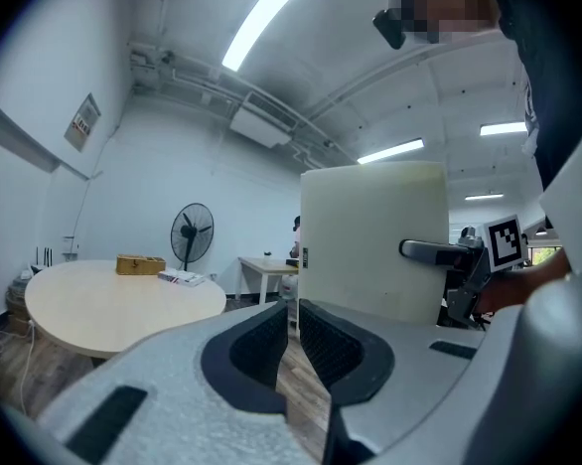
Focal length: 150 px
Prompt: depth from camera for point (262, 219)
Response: 2.8m

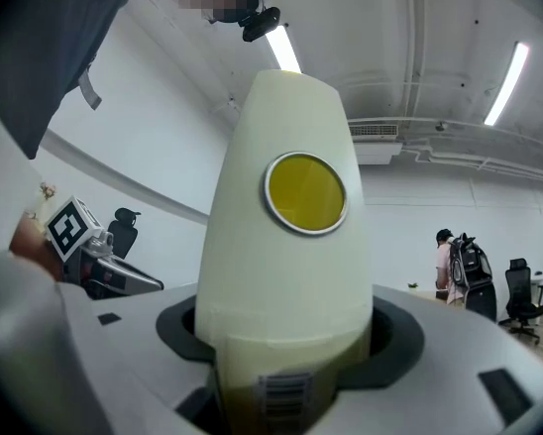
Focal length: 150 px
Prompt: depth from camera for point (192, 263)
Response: 2.2m

